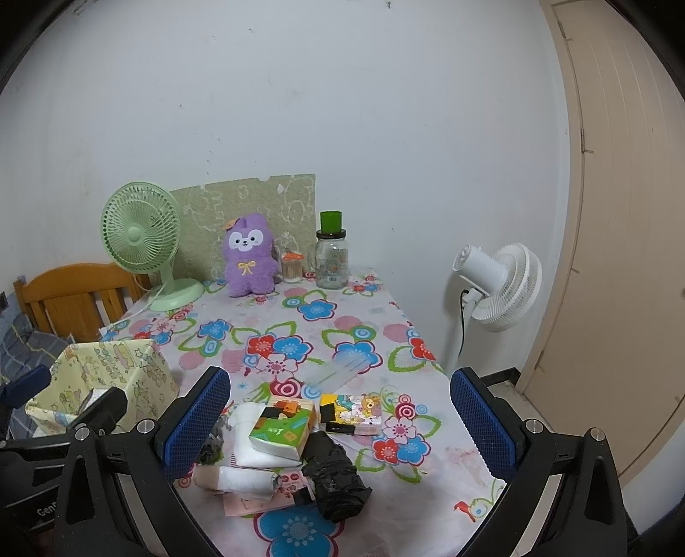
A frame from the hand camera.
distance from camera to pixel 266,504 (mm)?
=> 187 millimeters
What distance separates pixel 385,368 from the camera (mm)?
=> 389 millimeters
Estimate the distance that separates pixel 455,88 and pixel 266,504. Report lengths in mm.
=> 1023 millimeters
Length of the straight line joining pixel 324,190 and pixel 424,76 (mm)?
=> 486 millimeters
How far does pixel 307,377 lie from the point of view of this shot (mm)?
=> 374 millimeters
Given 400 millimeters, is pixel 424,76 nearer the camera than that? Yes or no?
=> No
